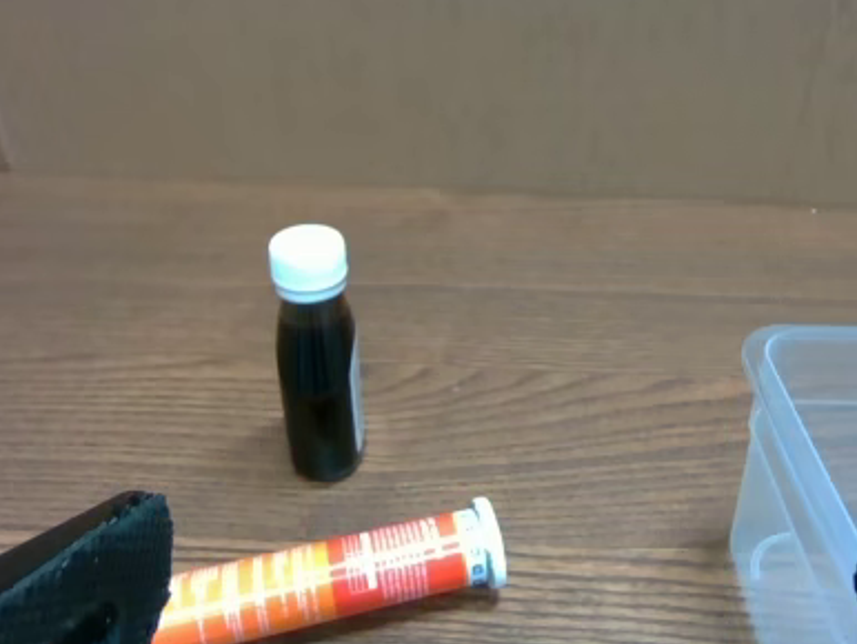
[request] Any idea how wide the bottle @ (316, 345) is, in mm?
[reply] Approx. 31 millimetres.
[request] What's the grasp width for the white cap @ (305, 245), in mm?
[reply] Approx. 29 millimetres.
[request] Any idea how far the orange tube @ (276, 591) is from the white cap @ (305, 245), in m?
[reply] Approx. 0.127 metres.
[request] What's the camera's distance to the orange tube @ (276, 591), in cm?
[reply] Approx. 24.8 centimetres.
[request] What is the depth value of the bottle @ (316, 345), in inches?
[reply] Approx. 11.4 inches.
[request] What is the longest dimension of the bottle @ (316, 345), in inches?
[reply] Approx. 4.6 inches.
